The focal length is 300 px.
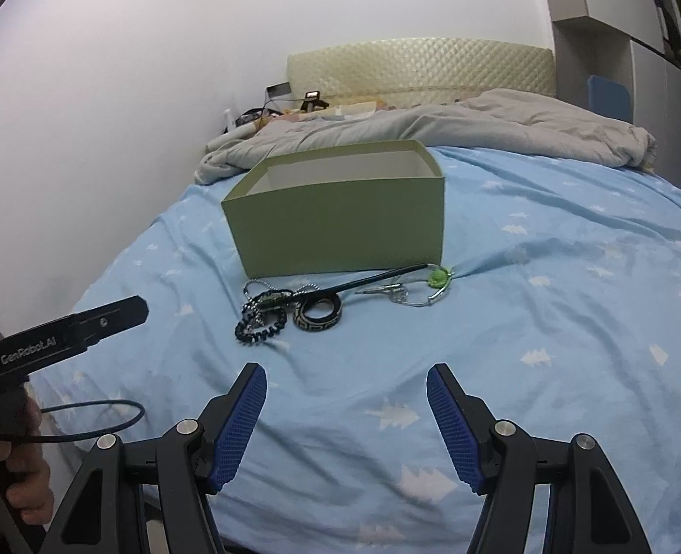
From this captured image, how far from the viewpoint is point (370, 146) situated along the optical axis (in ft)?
1.349

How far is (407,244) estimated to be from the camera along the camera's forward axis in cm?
31.4

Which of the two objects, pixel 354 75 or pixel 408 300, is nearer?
pixel 408 300

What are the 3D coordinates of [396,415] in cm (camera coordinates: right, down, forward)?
(3.7, 9.2, 18.1)

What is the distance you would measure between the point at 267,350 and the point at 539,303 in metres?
0.262

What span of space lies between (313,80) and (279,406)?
1919 mm

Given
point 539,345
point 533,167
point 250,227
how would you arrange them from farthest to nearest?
1. point 533,167
2. point 250,227
3. point 539,345

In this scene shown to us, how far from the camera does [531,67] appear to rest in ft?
3.978

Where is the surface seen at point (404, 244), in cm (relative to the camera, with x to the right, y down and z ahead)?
(6.8, -3.6, 31.3)

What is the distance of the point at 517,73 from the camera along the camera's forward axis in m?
1.268

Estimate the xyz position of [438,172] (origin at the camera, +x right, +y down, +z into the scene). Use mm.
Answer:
(105, -113, 295)

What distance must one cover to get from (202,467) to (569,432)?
217mm

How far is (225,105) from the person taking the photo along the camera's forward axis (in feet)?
5.343

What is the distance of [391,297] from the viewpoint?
0.290 meters

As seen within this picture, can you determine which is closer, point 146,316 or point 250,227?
point 146,316

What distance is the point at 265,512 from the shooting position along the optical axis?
5.69 inches

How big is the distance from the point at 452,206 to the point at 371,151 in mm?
152

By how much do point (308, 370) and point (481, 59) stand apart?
6.410 feet

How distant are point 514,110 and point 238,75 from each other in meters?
1.750

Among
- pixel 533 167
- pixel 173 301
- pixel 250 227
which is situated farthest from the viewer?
pixel 533 167

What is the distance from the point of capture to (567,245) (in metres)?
0.297

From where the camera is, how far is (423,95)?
59.81 inches

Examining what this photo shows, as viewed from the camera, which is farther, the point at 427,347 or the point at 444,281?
the point at 444,281
